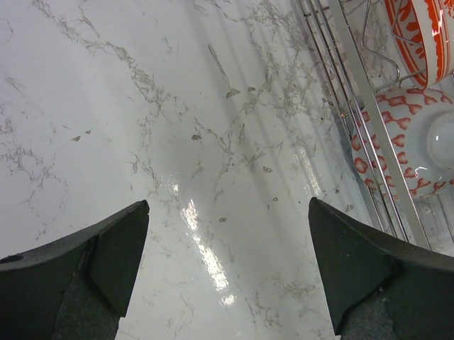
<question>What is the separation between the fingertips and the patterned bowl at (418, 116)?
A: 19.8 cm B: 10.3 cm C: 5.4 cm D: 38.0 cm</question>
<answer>A</answer>
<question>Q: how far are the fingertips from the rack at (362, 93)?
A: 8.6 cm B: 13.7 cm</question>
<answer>B</answer>
